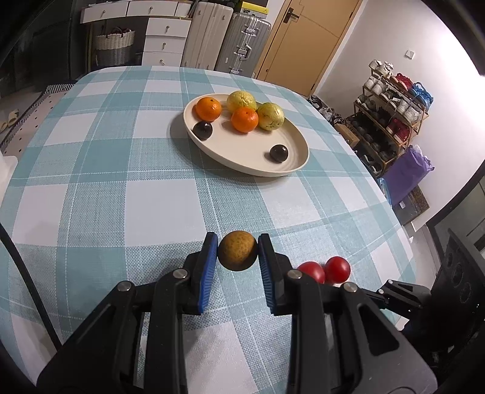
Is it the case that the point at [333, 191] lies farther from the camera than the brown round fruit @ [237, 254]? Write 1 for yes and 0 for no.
1
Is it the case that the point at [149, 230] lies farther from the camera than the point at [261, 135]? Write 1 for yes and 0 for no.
0
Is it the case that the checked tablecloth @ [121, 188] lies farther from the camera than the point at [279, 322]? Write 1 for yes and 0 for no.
1
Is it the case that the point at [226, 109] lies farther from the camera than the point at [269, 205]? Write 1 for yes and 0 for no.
1
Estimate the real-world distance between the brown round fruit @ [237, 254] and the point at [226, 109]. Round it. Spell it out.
Thirteen inches
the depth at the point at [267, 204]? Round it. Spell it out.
Ten inches
